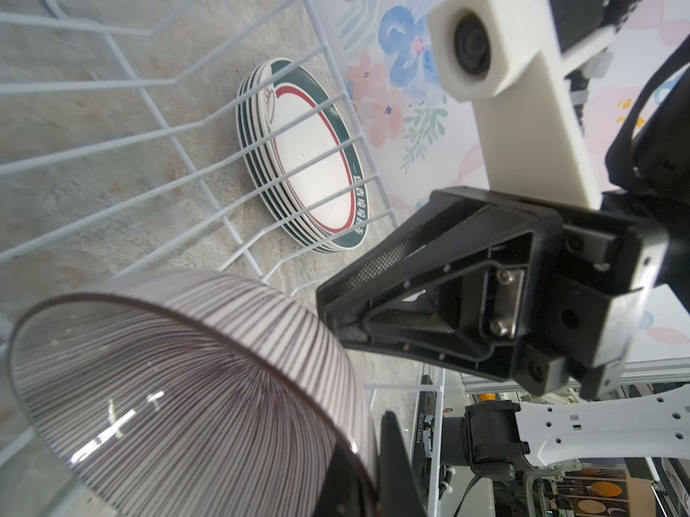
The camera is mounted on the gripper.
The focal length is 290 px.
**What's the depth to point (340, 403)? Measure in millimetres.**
68 mm

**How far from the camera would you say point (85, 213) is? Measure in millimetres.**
155 mm

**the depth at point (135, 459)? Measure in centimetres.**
11.7 cm

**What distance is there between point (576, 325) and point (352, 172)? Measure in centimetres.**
31.0 cm

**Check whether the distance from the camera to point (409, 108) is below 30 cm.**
nope

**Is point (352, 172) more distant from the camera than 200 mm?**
yep

